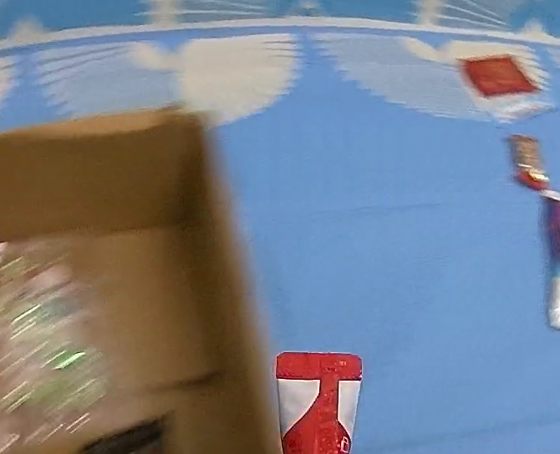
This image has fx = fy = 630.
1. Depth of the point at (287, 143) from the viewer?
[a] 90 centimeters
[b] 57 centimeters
b
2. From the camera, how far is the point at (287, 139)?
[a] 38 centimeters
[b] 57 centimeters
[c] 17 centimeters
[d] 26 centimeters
b
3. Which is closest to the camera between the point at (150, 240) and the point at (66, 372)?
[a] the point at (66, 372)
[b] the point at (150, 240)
a
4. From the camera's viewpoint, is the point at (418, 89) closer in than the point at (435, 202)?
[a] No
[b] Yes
a
